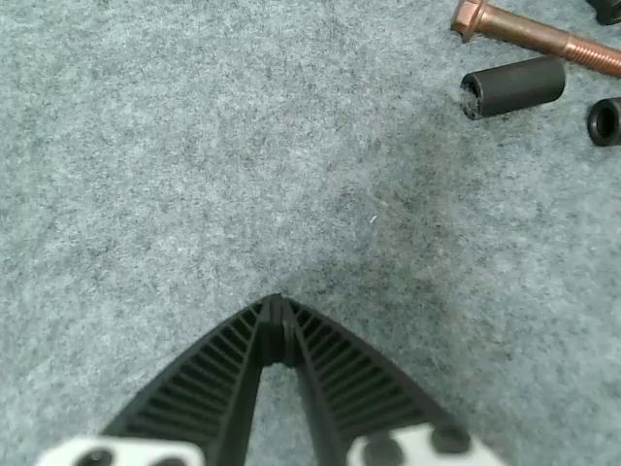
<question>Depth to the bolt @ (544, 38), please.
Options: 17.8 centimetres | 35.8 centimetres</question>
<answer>17.8 centimetres</answer>
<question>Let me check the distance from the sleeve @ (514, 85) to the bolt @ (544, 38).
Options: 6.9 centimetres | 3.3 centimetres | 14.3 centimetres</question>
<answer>3.3 centimetres</answer>
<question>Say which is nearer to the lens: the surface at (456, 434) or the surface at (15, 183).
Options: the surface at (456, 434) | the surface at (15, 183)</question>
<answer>the surface at (456, 434)</answer>
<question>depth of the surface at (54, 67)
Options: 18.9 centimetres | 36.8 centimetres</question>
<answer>18.9 centimetres</answer>
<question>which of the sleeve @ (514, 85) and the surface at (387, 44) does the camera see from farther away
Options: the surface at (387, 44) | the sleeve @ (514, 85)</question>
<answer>the surface at (387, 44)</answer>
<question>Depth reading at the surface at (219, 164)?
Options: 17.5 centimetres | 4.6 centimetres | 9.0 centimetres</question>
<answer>17.5 centimetres</answer>
